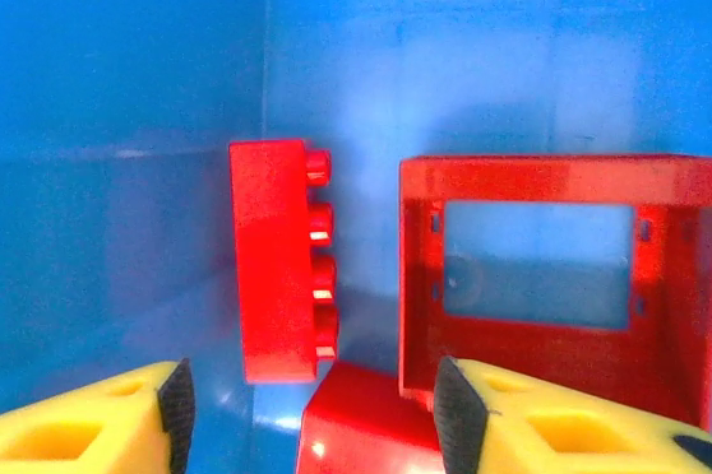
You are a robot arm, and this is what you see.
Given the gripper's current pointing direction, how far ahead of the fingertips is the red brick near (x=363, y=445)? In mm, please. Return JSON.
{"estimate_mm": 16}
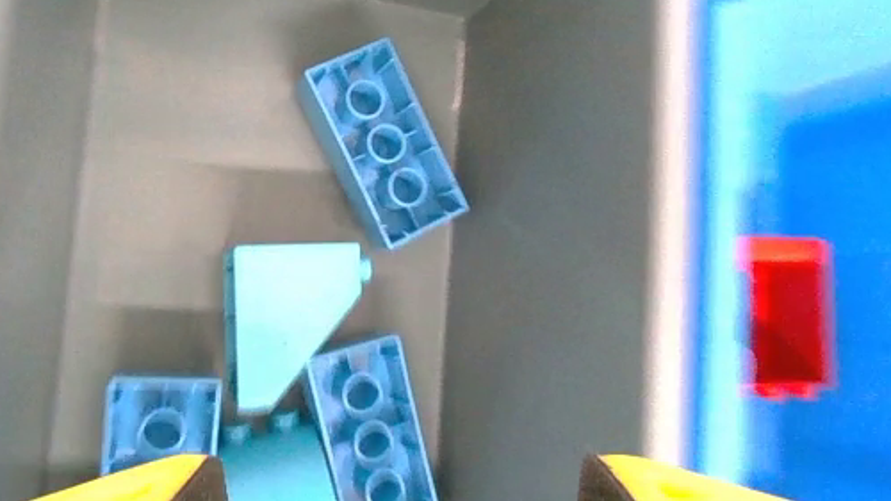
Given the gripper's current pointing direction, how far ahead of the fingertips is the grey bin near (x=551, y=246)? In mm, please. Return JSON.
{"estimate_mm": 102}
